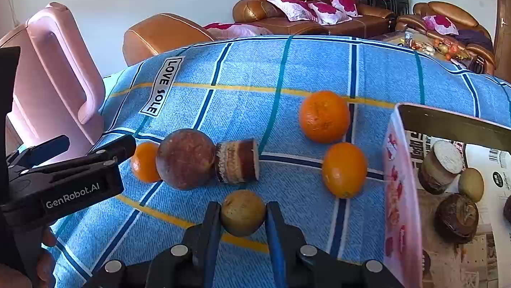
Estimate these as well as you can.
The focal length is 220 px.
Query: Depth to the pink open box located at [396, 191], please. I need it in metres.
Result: 0.114m
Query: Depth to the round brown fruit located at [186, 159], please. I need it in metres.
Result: 0.155m
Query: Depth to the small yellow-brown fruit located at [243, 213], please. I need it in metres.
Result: 0.106m
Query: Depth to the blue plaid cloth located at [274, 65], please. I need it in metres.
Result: 0.230m
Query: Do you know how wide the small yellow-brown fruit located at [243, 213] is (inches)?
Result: 0.9in
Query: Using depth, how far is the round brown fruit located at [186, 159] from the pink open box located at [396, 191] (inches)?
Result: 5.7in
